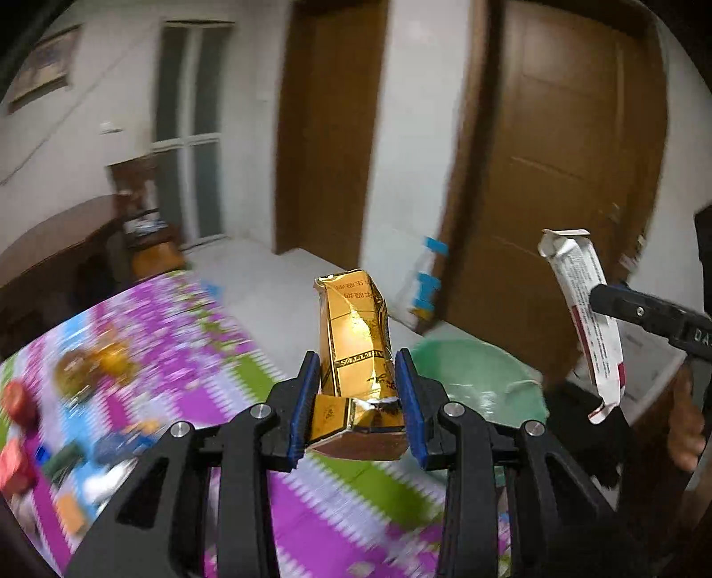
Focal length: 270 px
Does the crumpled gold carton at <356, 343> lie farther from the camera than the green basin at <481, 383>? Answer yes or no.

No

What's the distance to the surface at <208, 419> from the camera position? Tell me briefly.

Close to 254 millimetres.

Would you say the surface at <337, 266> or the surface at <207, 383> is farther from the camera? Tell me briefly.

The surface at <337, 266> is farther.

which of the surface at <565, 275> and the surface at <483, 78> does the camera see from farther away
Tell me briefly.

The surface at <483, 78>.

